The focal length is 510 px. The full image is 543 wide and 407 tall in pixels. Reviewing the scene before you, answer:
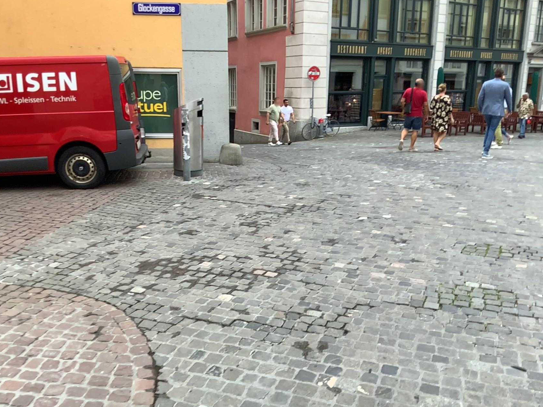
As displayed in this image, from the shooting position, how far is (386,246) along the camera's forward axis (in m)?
4.70

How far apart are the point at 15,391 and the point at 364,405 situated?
1.66m

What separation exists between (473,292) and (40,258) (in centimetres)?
352

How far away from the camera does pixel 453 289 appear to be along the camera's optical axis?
372 cm

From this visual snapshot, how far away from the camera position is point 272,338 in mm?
3015

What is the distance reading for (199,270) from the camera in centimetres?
415

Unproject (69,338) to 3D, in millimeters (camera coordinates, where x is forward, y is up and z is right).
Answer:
(2977, -794, -1190)

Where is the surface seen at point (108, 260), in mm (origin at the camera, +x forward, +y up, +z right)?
(4363, -494, -1405)

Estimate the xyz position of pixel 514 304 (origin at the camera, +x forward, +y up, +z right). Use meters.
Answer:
(3.46, -0.67, 1.62)

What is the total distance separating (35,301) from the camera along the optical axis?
11.4ft

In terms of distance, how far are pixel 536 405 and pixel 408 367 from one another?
0.60m

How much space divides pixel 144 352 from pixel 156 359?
0.37 feet

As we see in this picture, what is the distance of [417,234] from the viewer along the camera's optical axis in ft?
16.5

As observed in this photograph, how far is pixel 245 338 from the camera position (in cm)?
301

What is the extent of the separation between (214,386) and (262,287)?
1318 mm

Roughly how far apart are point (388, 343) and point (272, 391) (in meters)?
0.82

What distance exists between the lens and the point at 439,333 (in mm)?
3061

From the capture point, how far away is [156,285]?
151 inches
